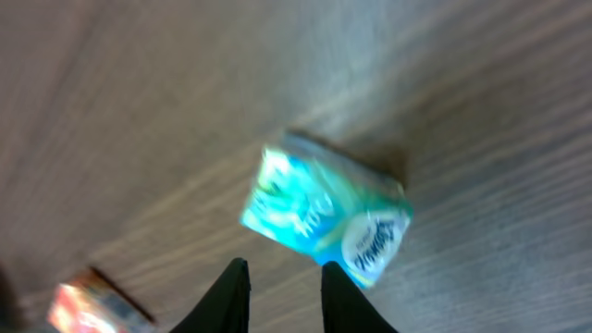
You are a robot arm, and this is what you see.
Input: Along the approach direction, how far is the teal packet at (x=327, y=206) past the fingertips? Round it. Reply in plain English.
Output: For the fingertips to be even with the teal packet at (x=327, y=206), the arm must advance 4 centimeters.
Input: The teal packet at (x=327, y=206), left of the hand or right of it? Reply in plain English.
Output: Relative to my fingers, the teal packet at (x=327, y=206) is on my right.
